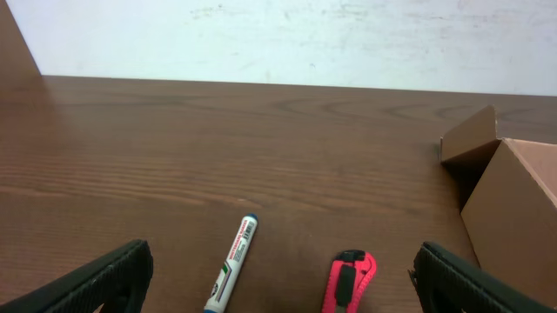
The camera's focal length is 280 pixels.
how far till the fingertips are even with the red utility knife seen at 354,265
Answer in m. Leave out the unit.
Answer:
0.109
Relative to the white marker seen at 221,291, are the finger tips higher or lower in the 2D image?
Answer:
higher
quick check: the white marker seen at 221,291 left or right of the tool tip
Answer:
left
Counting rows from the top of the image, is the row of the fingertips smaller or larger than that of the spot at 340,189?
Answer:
larger
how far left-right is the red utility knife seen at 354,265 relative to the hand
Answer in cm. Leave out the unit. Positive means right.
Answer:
6.5
